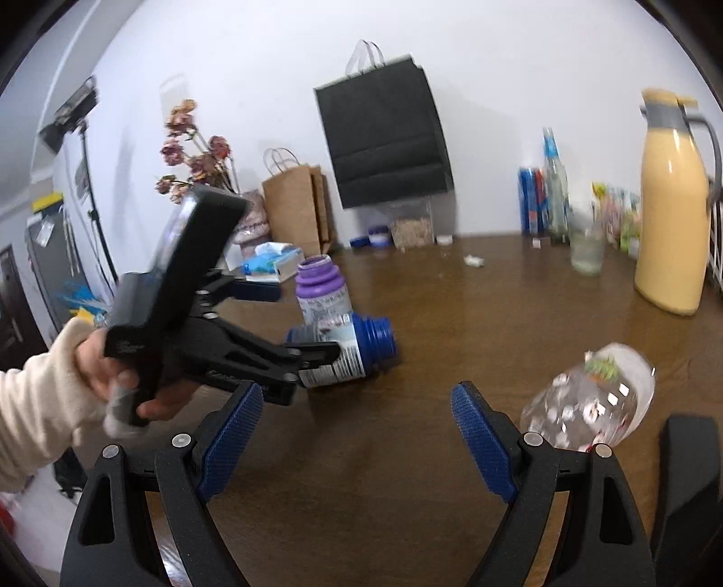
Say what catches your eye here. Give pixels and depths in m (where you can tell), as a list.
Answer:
- black bag (384,136): 0.506 m
- clear patterned cup (588,407)
- small glass (588,253)
- brown paper bag (298,208): 0.702 m
- cream sleeve (41,407)
- brown wooden table (475,316): 0.329 m

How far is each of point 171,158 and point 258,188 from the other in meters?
0.319

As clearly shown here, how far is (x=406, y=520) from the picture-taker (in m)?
0.135

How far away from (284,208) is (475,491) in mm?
766

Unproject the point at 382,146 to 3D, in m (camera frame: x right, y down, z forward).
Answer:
(0.052, -0.344, 0.520)

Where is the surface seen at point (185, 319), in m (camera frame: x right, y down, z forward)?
(-0.111, 0.008, 0.155)

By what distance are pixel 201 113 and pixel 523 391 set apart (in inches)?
45.64

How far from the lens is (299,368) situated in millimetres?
188

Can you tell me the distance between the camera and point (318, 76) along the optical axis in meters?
0.562

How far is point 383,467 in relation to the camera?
177 millimetres

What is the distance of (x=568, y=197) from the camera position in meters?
0.517

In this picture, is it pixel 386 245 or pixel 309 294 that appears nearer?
pixel 309 294

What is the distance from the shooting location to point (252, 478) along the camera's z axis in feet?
0.597

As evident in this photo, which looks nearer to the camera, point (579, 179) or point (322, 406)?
point (322, 406)

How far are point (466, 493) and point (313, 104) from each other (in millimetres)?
849

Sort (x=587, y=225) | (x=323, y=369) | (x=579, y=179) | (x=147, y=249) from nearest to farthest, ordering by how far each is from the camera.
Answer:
1. (x=323, y=369)
2. (x=587, y=225)
3. (x=579, y=179)
4. (x=147, y=249)

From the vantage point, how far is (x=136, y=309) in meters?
0.121

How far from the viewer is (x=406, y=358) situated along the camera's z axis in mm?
287
